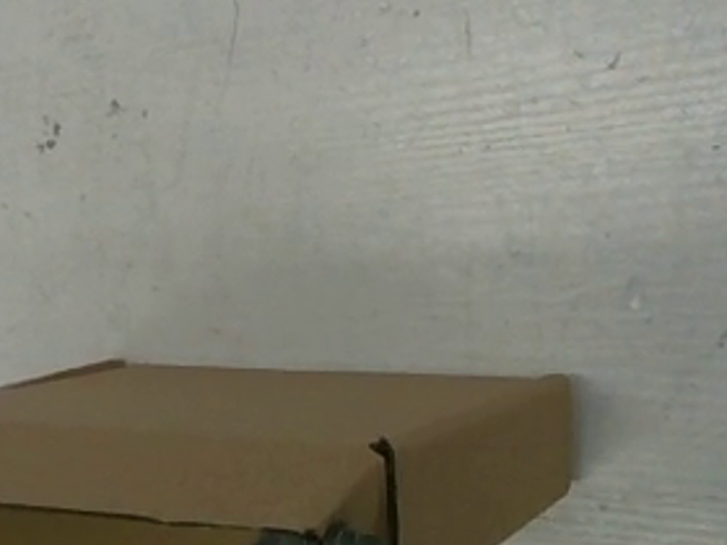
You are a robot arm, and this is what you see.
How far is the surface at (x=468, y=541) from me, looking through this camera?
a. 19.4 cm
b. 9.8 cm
a
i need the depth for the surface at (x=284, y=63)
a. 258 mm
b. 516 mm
a
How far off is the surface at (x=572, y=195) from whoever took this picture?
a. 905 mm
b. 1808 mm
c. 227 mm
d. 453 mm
c
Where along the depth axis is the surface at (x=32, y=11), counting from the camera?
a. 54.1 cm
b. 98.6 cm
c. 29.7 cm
c
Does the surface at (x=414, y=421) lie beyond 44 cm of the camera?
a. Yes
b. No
b
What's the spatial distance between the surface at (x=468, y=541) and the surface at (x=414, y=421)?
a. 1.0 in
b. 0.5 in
a
